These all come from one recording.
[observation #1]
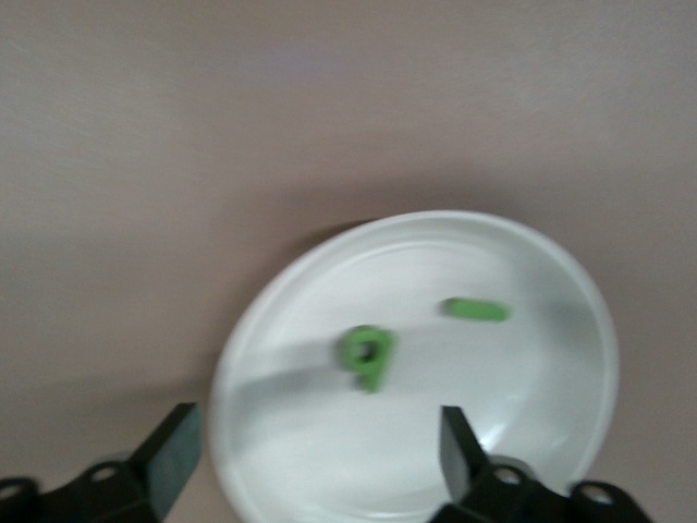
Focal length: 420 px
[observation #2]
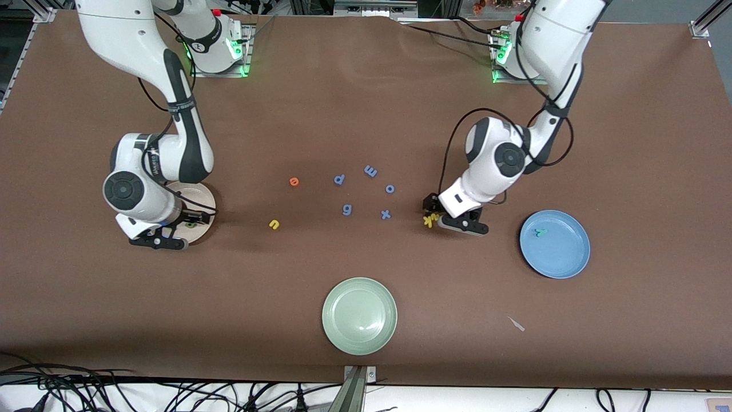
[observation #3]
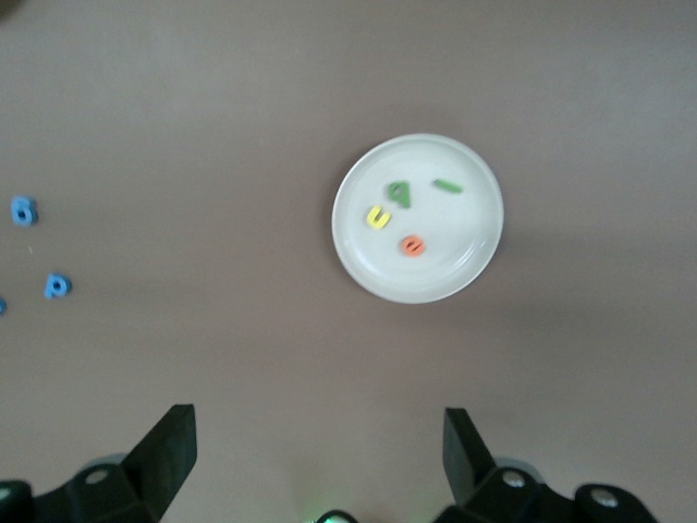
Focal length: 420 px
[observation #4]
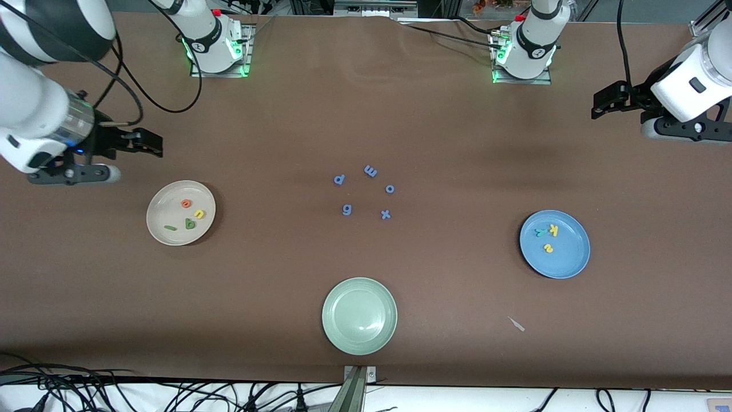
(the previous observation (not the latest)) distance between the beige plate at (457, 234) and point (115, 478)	457 millimetres.
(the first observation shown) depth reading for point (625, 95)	207 millimetres.
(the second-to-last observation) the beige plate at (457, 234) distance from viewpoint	512 millimetres.
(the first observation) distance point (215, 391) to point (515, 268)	160 millimetres.
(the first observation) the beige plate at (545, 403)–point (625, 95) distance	165 millimetres.
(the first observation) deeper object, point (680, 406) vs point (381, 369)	Point (680, 406).
